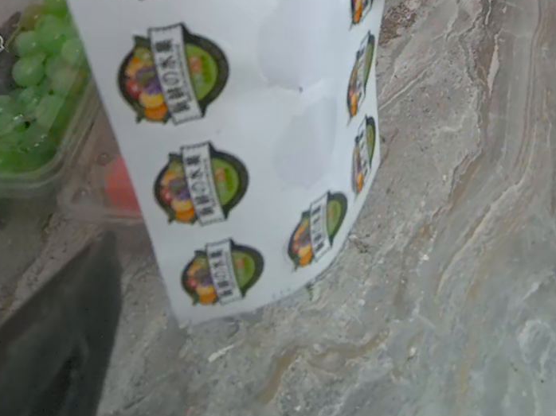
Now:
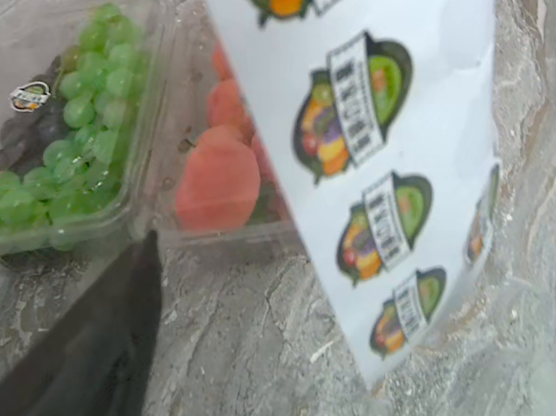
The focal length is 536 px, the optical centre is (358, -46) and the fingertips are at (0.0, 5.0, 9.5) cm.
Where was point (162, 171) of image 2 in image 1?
[100, 146]
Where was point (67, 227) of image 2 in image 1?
out of view
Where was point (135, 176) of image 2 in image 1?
[71, 146]
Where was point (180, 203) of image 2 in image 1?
[111, 180]
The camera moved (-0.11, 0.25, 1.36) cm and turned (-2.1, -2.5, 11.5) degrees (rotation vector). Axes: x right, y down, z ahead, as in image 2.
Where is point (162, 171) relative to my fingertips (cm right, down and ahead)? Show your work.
Match in image 1: (100, 146)
Lens distortion: small
Corrected for the turn = (100, 146) rotated by (2.1, 2.5, -11.5) degrees = (171, 165)
Shift in x = 171 - 162 = 9 px, too small to triangulate
Estimated depth ≈ 30.4 cm
Right of the camera ≈ -11.1 cm
Down from the camera ≈ 11.5 cm
From the fingertips = (right, down, depth) - fingertips = (-11.1, 11.5, 30.4) - (0.0, 5.0, 9.5) = (-11.1, 6.5, 20.9) cm
Between the fingers? no
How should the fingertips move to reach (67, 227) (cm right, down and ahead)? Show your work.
Match in image 1: out of view, so can't triangulate
Estimated depth ≈ 28.7 cm
Right of the camera ≈ -15.6 cm
Down from the camera ≈ 13.7 cm
From the fingertips = (right, down, depth) - fingertips = (-15.6, 13.7, 28.7) - (0.0, 5.0, 9.5) = (-15.6, 8.7, 19.2) cm
Between the fingers? no
